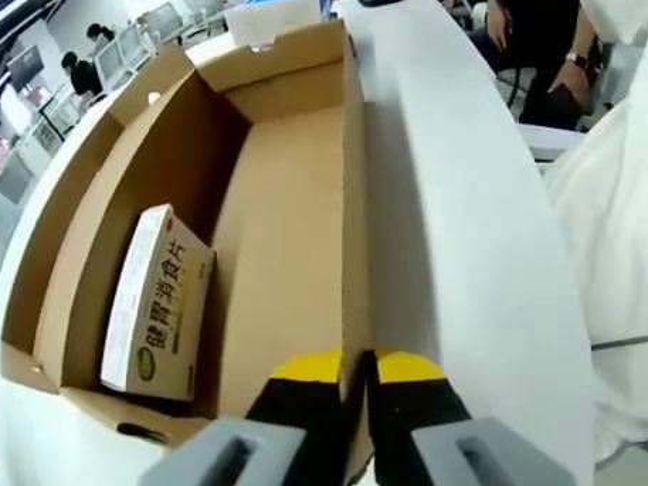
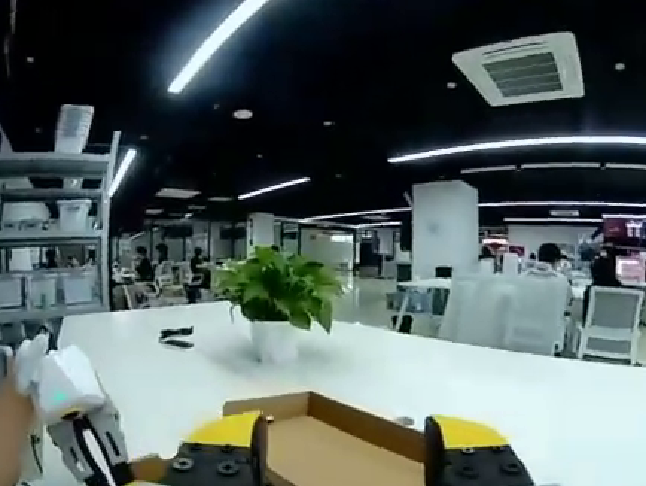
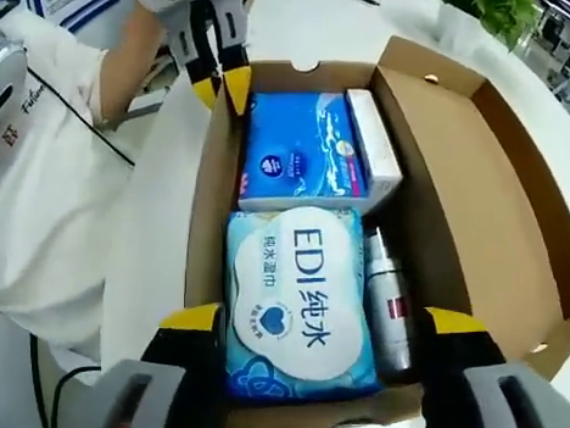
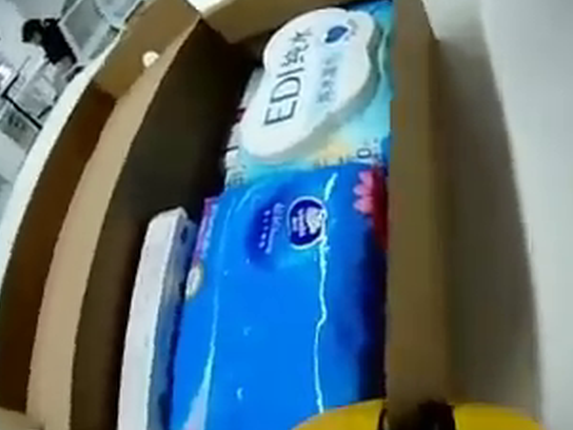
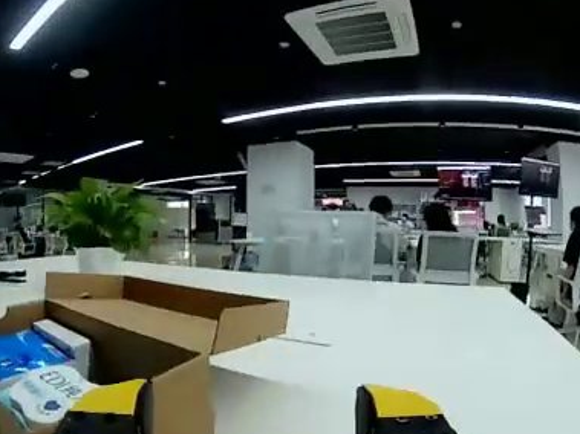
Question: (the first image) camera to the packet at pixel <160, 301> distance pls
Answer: 16 cm

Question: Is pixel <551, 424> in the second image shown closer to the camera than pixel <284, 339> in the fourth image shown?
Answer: nope

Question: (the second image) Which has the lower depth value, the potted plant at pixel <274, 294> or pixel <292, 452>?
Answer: pixel <292, 452>

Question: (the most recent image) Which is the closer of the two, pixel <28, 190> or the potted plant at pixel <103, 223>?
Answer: the potted plant at pixel <103, 223>

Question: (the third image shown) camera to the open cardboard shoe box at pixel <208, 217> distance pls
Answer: 17 cm

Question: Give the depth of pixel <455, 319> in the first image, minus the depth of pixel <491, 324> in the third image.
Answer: 5 cm

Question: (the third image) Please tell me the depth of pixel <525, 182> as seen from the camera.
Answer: 18 cm

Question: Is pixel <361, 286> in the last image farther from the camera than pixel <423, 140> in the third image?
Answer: yep

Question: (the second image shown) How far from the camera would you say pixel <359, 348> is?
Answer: 99 cm

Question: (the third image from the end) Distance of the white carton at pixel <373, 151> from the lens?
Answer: 19 cm

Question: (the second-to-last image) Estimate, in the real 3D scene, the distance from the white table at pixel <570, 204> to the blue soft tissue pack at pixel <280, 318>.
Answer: 14 cm

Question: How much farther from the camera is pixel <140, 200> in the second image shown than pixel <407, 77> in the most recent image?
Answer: 149 cm

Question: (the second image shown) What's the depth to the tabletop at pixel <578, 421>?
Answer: 38 cm

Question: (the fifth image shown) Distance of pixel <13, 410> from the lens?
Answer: 14 cm

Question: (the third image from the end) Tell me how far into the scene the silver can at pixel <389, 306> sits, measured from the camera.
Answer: 17 cm

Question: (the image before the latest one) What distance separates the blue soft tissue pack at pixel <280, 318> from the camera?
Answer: 14 cm

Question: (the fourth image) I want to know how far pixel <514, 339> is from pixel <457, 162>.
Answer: 10 cm

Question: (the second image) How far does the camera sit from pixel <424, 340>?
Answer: 106 cm

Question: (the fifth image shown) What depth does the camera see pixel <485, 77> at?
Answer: 304 cm

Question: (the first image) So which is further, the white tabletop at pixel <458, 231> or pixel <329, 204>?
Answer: pixel <329, 204>

